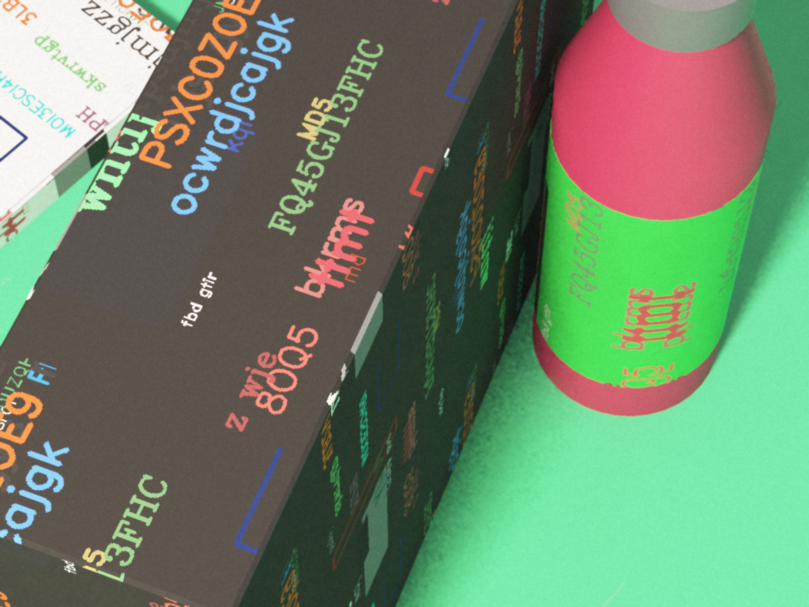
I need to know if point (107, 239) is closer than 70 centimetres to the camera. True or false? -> True
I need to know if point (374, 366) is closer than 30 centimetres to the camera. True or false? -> False
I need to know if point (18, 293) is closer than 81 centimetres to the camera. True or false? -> True
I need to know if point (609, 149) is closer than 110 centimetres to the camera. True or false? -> True
